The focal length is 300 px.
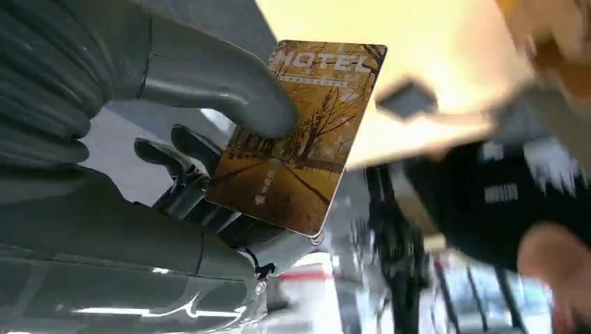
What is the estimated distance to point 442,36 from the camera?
0.309 meters

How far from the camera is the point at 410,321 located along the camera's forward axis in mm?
1567

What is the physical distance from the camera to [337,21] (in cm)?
26.9

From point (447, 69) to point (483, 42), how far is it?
0.155 feet

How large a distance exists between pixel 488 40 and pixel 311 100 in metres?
0.308

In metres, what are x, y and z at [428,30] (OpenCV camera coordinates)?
(0.132, -0.138, 0.297)

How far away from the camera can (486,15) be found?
28.9 centimetres

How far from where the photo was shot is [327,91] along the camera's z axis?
0.407ft

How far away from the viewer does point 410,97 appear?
1.264 ft

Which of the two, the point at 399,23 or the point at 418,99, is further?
the point at 418,99

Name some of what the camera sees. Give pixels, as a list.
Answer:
- card (300,136)

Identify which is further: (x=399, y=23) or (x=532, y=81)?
(x=532, y=81)

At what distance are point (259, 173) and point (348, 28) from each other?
0.702ft

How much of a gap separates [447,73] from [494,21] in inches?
3.20

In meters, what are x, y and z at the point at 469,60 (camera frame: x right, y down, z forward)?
(0.206, -0.130, 0.355)

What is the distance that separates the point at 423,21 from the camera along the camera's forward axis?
28.5 centimetres

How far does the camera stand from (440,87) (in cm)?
40.3
